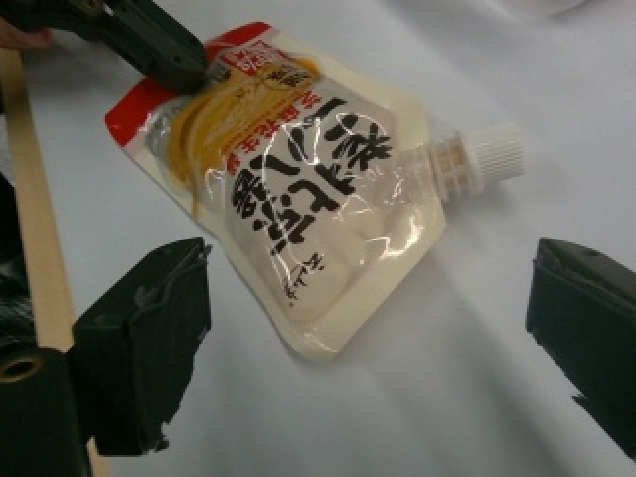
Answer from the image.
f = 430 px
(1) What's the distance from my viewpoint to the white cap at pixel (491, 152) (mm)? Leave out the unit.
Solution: 137
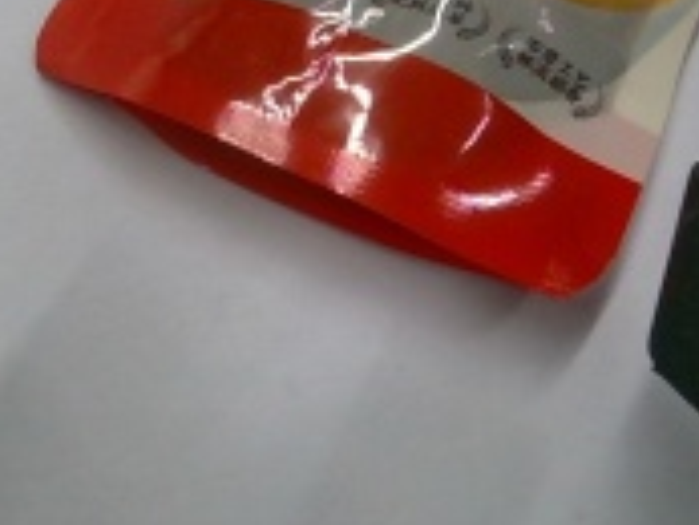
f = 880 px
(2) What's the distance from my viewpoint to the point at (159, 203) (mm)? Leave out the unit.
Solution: 129
